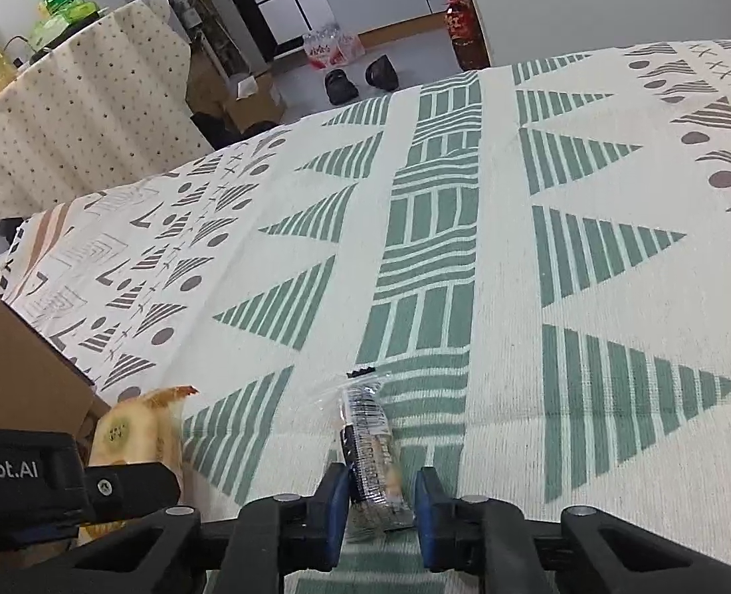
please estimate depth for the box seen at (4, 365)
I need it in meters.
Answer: 0.180 meters.
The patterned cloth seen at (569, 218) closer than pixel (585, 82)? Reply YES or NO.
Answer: YES.
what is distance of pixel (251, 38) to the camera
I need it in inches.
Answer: 115.4 inches.
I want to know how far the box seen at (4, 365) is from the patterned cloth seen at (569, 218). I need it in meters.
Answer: 0.273 meters.
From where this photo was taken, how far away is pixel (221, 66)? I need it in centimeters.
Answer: 278.1 centimeters.
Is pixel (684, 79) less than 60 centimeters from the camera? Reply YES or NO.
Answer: YES.
